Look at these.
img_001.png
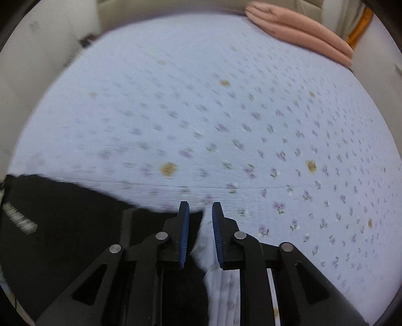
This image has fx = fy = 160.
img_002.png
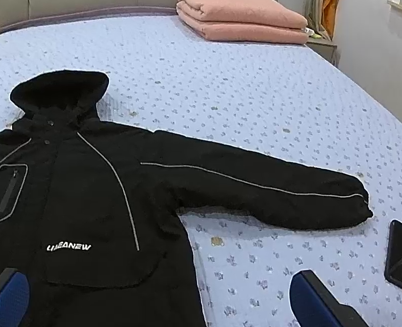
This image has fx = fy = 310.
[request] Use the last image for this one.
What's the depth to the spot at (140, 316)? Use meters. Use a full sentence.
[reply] By my estimate, the spot at (140, 316) is 0.388 m from the camera.
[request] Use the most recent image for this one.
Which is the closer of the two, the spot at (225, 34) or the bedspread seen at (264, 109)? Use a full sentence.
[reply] In the depth comparison of the spot at (225, 34) and the bedspread seen at (264, 109), the closer one is the bedspread seen at (264, 109).
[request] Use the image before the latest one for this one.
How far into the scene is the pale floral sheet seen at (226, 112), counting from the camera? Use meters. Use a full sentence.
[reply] The camera is separated from the pale floral sheet seen at (226, 112) by 0.265 m.
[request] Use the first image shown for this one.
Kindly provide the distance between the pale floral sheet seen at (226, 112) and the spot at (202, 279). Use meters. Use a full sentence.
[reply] The segment joining the pale floral sheet seen at (226, 112) and the spot at (202, 279) has a length of 0.264 m.
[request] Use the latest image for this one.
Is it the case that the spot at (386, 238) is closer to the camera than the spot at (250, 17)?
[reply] yes
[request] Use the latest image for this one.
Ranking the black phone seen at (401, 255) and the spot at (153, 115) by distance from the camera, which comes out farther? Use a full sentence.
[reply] Comparing the black phone seen at (401, 255) with the spot at (153, 115), the object at greater depth is the spot at (153, 115).
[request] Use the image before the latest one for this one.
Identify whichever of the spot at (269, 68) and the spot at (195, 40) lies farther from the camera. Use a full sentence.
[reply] Out of the spot at (269, 68) and the spot at (195, 40), the one further from the camera is the spot at (195, 40).
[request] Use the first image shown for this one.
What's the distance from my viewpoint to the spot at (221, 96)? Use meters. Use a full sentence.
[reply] The spot at (221, 96) lies at roughly 0.284 m from the camera.
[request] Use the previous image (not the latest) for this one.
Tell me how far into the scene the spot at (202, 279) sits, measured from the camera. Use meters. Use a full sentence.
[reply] The distance from the camera to the spot at (202, 279) is 0.156 m.
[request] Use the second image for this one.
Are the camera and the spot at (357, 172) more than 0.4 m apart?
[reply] yes
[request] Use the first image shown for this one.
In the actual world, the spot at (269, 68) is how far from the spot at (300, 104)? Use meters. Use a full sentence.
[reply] Taking depth into account, the spot at (269, 68) and the spot at (300, 104) are 0.149 m apart.
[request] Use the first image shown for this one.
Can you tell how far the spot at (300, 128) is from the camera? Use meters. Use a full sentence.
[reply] Looking through the camera, the spot at (300, 128) is about 0.252 m away.
